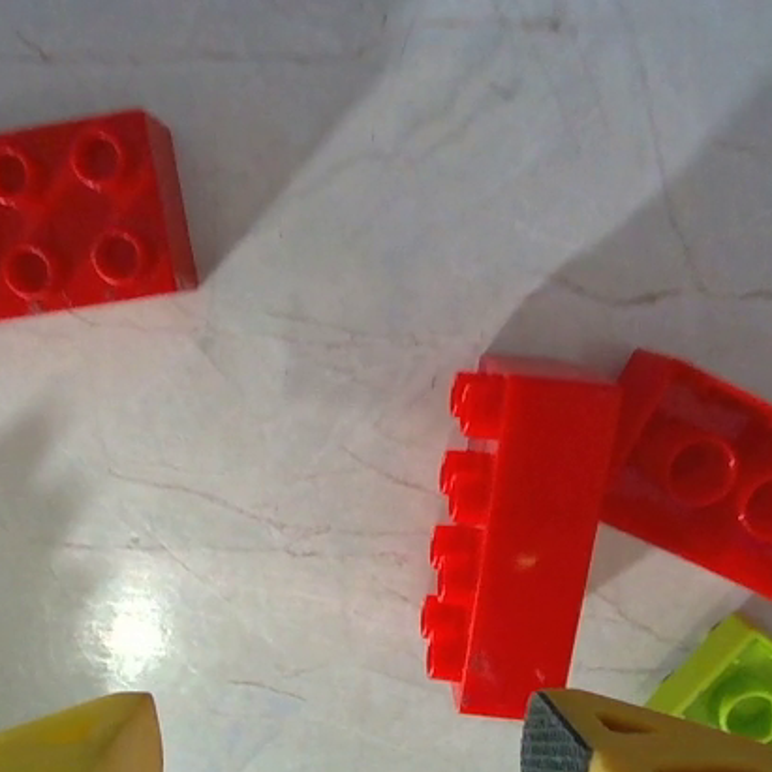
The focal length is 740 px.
If the two vertical halves of the frame changed places, would the red lego at [49, 216] be found to the right of the centre line?
yes
Which thirds line would the red lego at [49, 216] have to cross the centre of the frame to reach: right or left?
right
